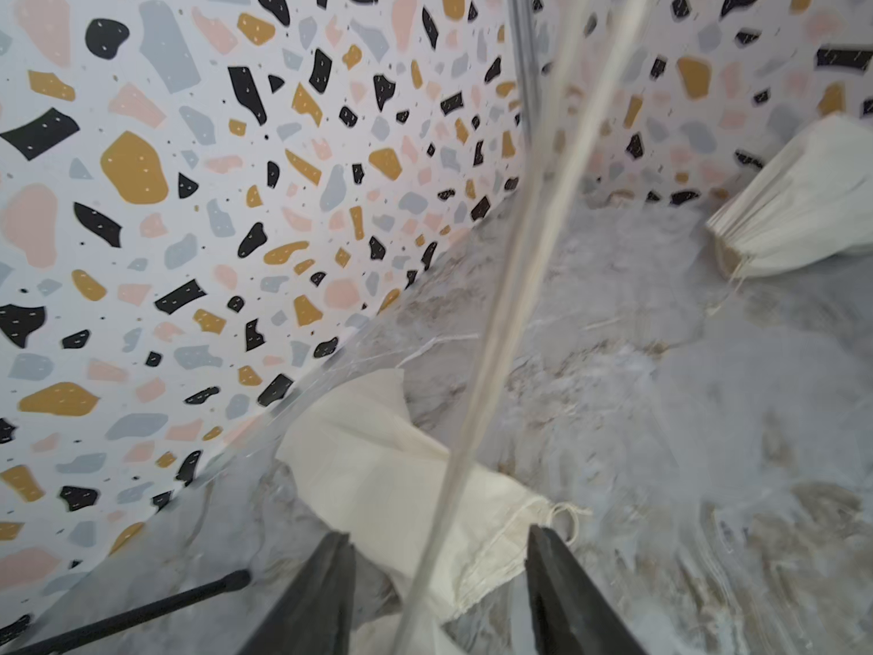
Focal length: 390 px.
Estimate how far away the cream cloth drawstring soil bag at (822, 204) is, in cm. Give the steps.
Physical size ≈ 14.8 cm
Endpoints: (805, 128), (834, 253)
Size in pixels = √((834 - 805)² + (253 - 128)²) = 128 px
Distance = focal length · physical size / size in pixels = 390 · 14.8 / 128 = 45.1 cm
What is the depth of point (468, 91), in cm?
65.5
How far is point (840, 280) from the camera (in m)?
0.464
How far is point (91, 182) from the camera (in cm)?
37.9
